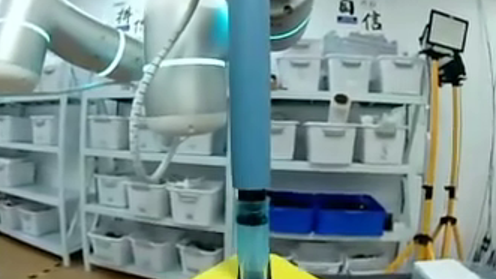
The distance between the lens and the white box at [331, 143] is 1.74 m.
The white box at [331, 143] is roughly 0.27 m across.
